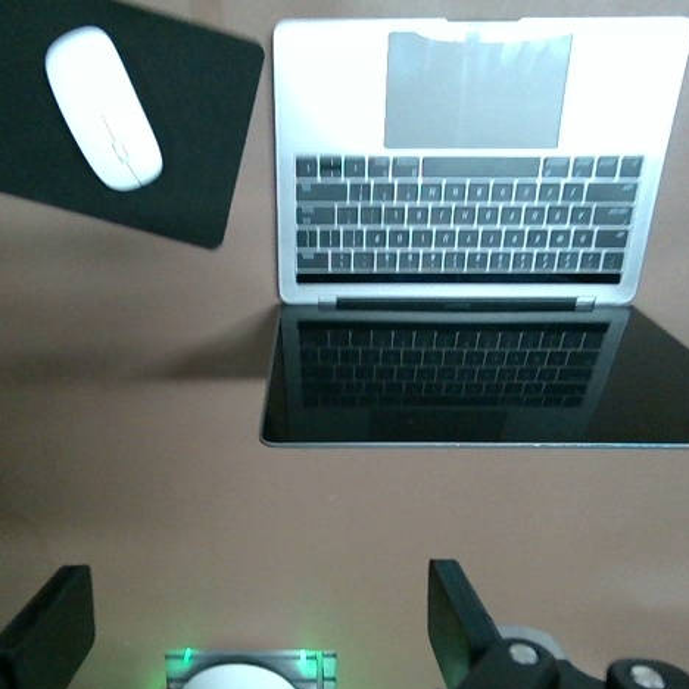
In the wrist camera image, what side-to-side and up-down translation aligns the tool tip with the white mouse located at x=103, y=111?
[a] right 13.4 centimeters / down 22.2 centimeters
[b] left 13.4 centimeters / down 22.2 centimeters
[c] left 13.4 centimeters / up 22.2 centimeters
[d] right 13.4 centimeters / up 22.2 centimeters
c

Can you tell me the distance from the gripper's fingers to the silver-grey laptop?
[a] 37.8 centimeters
[b] 25.8 centimeters
[c] 81.1 centimeters
[d] 55.4 centimeters
a

Moving forward 20 centimeters along where it's aimed, does the hand stay short of the white mouse located at x=103, y=111?
[a] No
[b] Yes
b

